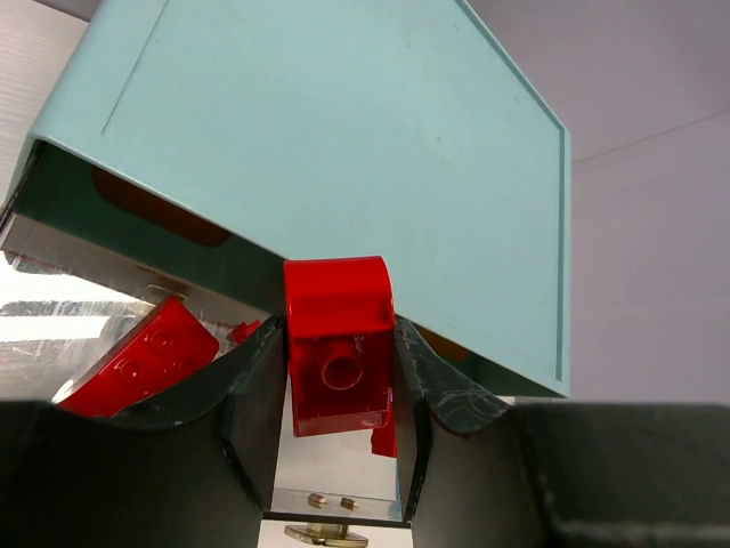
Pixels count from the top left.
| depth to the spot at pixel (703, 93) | 0.536 m |
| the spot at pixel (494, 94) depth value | 0.315 m |
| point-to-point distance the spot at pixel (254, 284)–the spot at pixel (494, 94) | 0.216 m |
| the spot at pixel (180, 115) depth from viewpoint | 0.149 m |
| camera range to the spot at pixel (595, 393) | 0.673 m |
